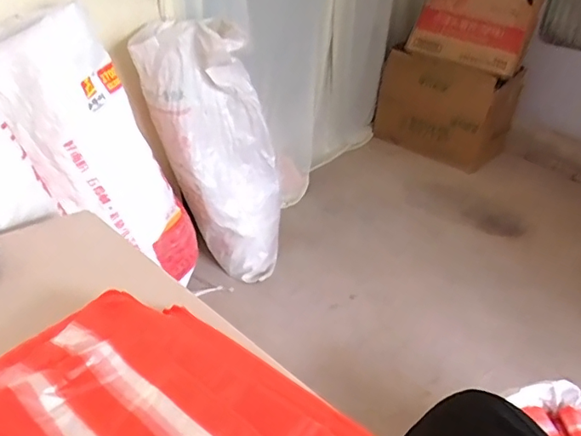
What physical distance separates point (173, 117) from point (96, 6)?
296 mm

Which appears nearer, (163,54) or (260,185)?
(163,54)

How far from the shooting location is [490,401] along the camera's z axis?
599 mm

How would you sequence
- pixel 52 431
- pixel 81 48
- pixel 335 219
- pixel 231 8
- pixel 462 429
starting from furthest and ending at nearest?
1. pixel 335 219
2. pixel 231 8
3. pixel 81 48
4. pixel 462 429
5. pixel 52 431

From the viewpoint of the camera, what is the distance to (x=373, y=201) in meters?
1.979

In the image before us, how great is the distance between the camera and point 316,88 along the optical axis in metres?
2.006

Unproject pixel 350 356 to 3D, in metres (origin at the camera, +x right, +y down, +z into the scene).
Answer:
(0.160, 0.372, 1.341)

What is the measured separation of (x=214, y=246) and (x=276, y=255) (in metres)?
0.190

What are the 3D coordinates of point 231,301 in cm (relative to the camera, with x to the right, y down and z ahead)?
(-16.1, 23.0, 141.1)

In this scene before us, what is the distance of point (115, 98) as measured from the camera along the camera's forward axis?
3.646ft

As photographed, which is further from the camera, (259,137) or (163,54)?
(259,137)

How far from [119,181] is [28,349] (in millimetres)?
613

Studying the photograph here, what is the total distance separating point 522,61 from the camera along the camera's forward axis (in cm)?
215.0

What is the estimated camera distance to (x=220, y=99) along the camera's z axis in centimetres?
127.5

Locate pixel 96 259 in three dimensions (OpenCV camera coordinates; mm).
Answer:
(-306, 67, 829)

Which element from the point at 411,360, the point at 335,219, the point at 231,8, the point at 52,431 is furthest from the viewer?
the point at 335,219

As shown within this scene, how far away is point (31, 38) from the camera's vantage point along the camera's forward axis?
971 millimetres

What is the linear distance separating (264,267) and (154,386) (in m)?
0.931

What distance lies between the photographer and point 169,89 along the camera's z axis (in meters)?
1.228

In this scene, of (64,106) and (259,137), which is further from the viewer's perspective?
(259,137)

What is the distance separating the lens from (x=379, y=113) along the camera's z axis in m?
2.771

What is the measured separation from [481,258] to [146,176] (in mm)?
1205

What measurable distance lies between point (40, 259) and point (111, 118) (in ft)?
1.272
